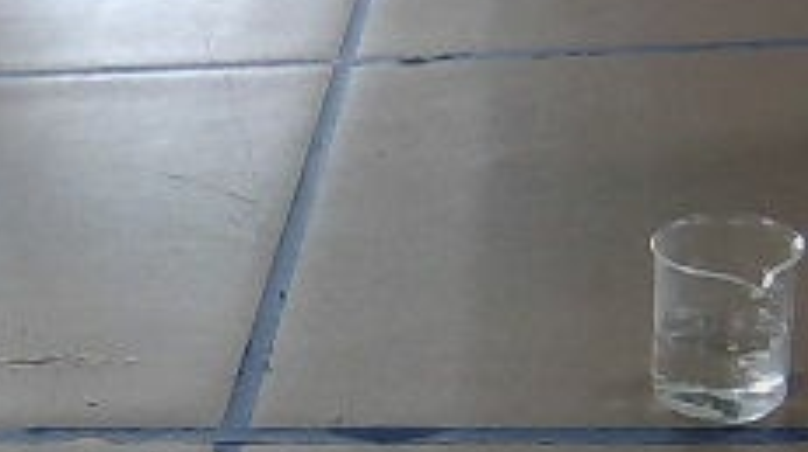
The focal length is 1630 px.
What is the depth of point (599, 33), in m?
0.923
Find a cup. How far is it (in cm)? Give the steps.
Position in the image: (729, 345)
Edges: (655, 318), (792, 318)
Size in the image = 792 - 655 = 137 px
True size ≈ 4.5 cm
Depth = focal length · true size / size in the image = 1630 · 4.5 / 137 = 53.5 cm
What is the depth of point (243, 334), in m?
0.652
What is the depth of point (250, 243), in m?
0.726
